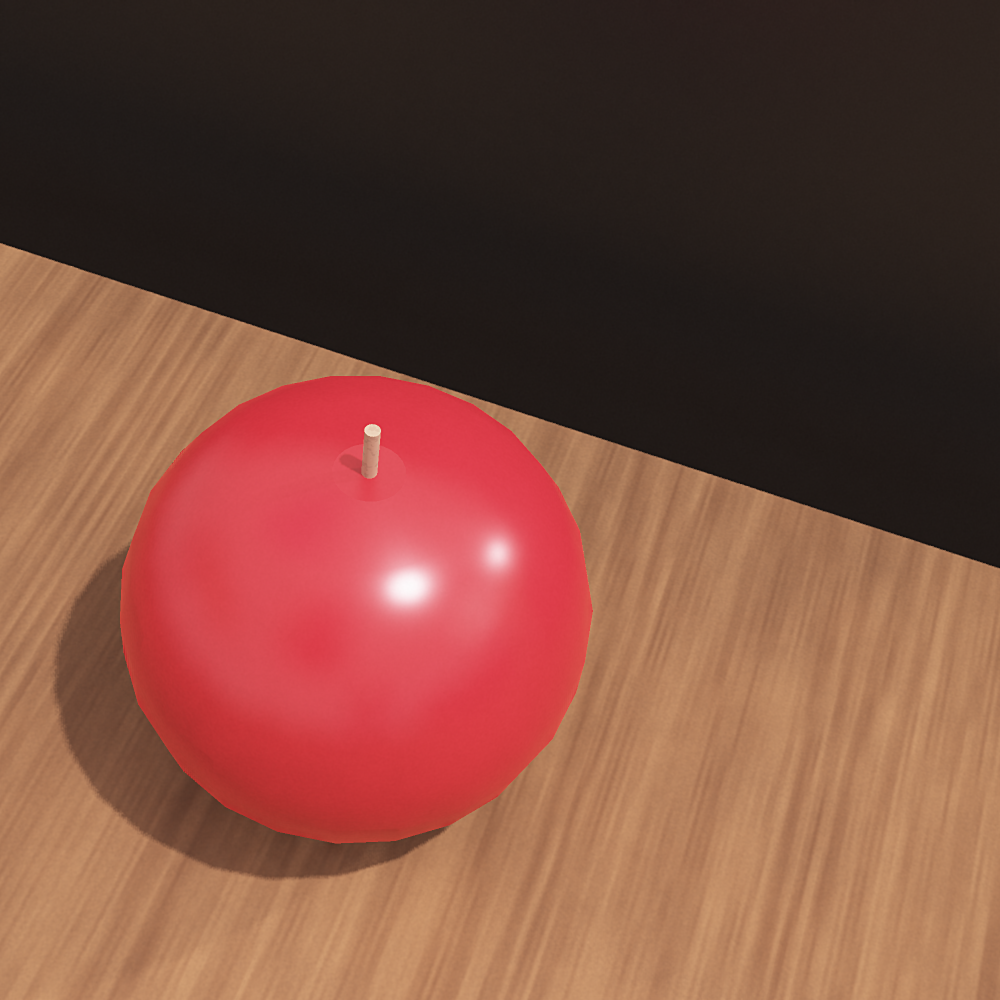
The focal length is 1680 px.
<question>Is the point at x=263, y=456 nearer than 0.2m to the camera or not? Format: JSON</question>
<answer>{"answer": false}</answer>
<question>What's the distance to the point at x=221, y=475 from the camera position? (in meters) Format: JSON</question>
<answer>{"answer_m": 0.267}</answer>
<question>Is the point at x=266, y=606 less than 0.1m away from where the picture was taken? Format: JSON</question>
<answer>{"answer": false}</answer>
<question>Say how far the point at x=551, y=642 is from the point at x=266, y=606. (in meters) Format: JSON</question>
<answer>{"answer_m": 0.047}</answer>
<question>Checking: how far is the point at x=221, y=475 from the point at x=263, y=456? (in meters) Format: JSON</question>
<answer>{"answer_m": 0.007}</answer>
<question>Estimate depth: the point at x=981, y=455. (in meters) Format: JSON</question>
<answer>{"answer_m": 0.393}</answer>
<question>Could you estimate how far the point at x=82, y=960 is from the camera? (in meters) Format: JSON</question>
<answer>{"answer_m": 0.287}</answer>
<question>What's the depth to the point at x=551, y=642? (in meters) Format: JSON</question>
<answer>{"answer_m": 0.270}</answer>
